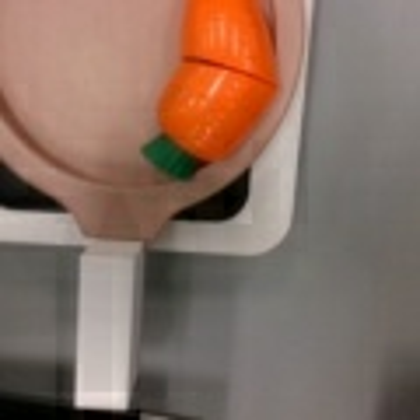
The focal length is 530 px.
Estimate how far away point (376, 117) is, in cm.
25.8
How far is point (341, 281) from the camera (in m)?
0.271
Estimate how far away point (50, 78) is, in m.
0.217
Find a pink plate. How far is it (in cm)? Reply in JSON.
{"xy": [78, 106], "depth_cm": 21.8}
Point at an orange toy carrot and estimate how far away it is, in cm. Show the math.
Pixel: (218, 89)
Edges: (174, 77), (268, 106)
Apparent size = sqrt((268 - 174)^2 + (106 - 77)^2) = 98 px
Physical size: about 3.4 cm
Depth = focal length * physical size / apparent size = 530 * 3.4 / 98 = 18.4 cm
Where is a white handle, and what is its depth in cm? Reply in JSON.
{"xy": [106, 323], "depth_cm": 19.3}
